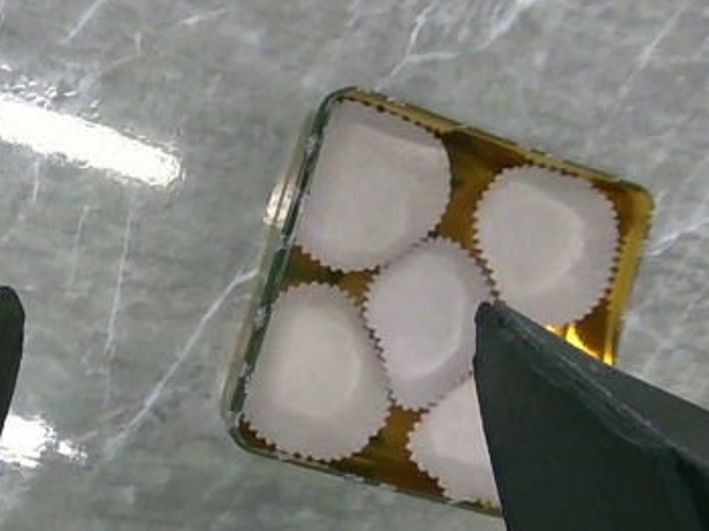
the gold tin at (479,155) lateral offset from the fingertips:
Right by 10.5 cm.
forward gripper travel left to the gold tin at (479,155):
20.0 cm.
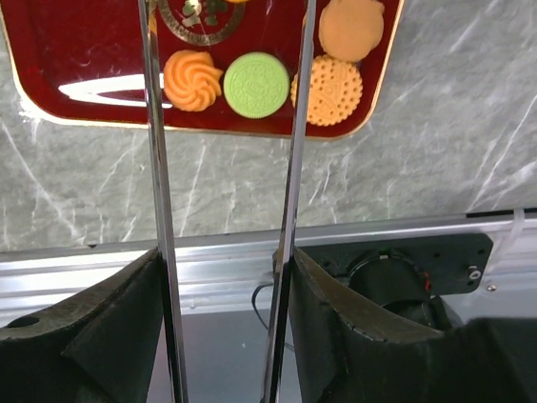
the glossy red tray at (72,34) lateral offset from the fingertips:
Left by 10.6 cm.
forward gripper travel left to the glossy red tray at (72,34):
16.2 cm.
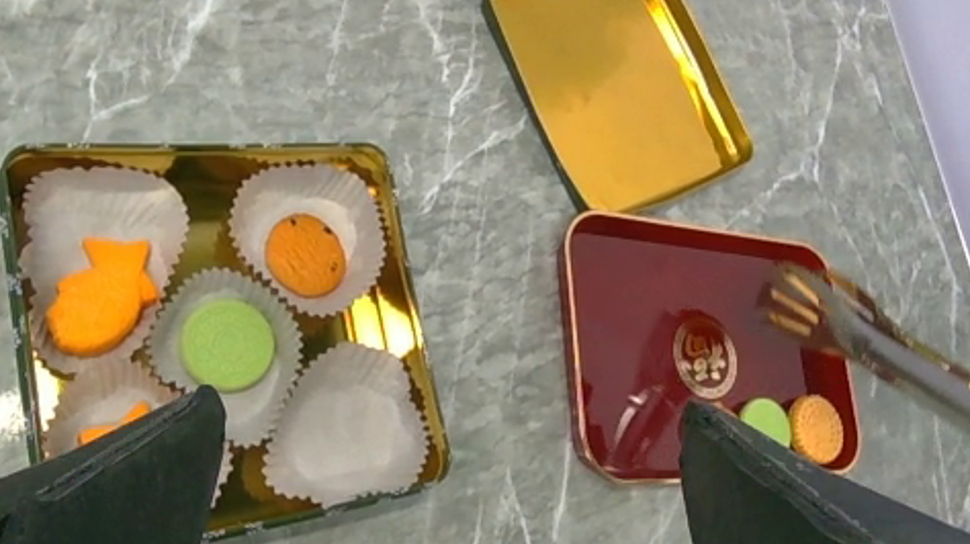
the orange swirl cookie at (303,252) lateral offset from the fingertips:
Left by 8.6 cm.
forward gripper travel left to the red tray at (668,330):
24.8 cm.
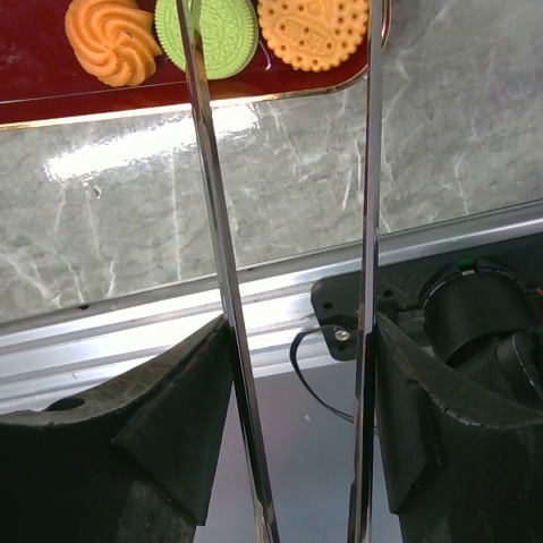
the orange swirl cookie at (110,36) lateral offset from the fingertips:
Left by 8.8 cm.
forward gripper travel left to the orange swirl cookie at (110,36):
12.3 cm.
